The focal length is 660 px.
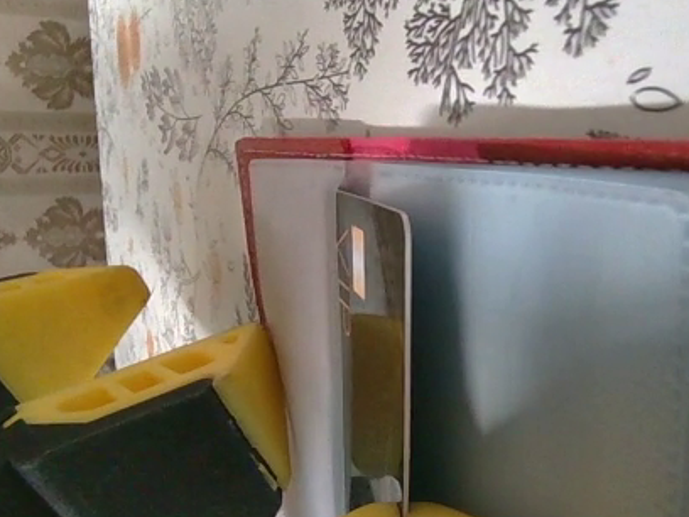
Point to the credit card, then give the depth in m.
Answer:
[377,370], 0.105 m

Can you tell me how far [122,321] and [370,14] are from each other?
0.164 m

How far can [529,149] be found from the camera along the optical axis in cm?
8.3

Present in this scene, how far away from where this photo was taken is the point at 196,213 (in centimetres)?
25.4

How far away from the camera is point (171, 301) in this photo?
1.036 ft

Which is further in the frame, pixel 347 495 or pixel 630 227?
pixel 347 495

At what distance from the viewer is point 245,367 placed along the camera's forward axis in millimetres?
149

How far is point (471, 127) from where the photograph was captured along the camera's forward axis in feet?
0.317

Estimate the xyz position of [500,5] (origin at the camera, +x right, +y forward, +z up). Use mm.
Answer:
(21, 89, 34)

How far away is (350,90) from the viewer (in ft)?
0.430

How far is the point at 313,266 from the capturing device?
135 millimetres

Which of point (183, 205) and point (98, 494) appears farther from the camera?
point (183, 205)

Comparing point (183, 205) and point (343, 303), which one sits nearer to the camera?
point (343, 303)

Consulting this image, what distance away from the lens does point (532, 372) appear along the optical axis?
0.078m

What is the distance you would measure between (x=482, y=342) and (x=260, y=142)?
101mm

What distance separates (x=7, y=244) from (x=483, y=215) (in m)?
0.577

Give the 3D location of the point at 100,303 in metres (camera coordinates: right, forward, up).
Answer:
(-0.085, 0.237, -0.016)

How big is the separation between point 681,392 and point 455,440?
39mm
